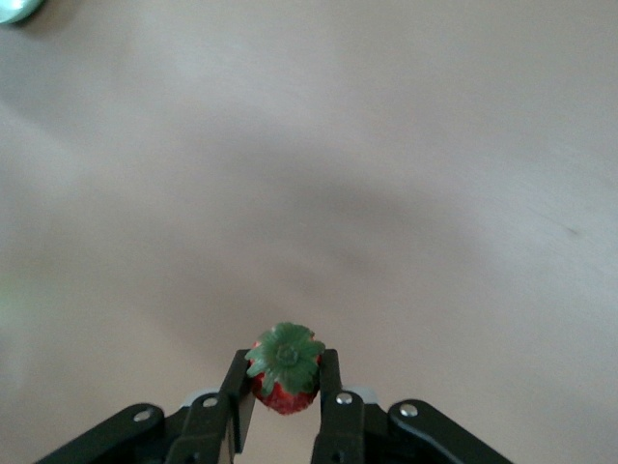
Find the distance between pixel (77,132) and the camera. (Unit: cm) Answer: 51.7
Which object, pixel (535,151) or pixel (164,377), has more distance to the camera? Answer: pixel (164,377)
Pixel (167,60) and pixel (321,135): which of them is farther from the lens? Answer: pixel (167,60)
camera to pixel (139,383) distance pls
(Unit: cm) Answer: 50.6
